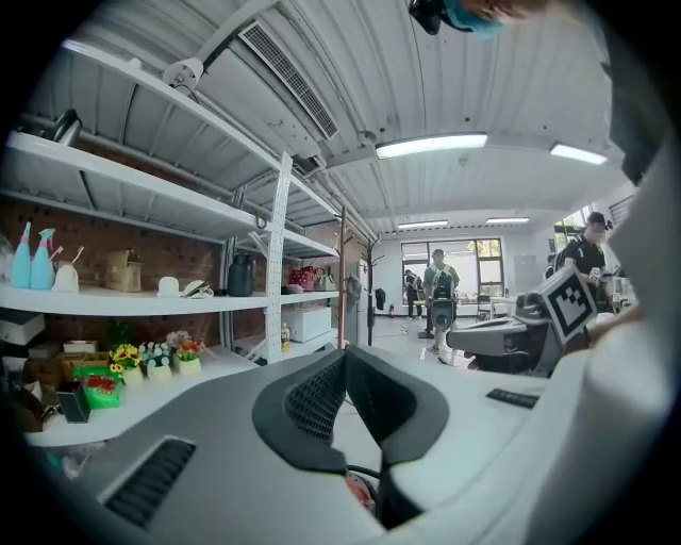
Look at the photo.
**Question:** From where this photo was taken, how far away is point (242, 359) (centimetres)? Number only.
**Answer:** 86.4

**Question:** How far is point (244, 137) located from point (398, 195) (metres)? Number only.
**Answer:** 2.956

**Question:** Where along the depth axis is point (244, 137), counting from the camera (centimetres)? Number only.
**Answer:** 61.9

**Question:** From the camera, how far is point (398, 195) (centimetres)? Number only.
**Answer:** 294.7

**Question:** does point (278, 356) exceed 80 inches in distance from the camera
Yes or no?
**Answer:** No

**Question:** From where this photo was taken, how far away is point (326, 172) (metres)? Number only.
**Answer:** 1.901

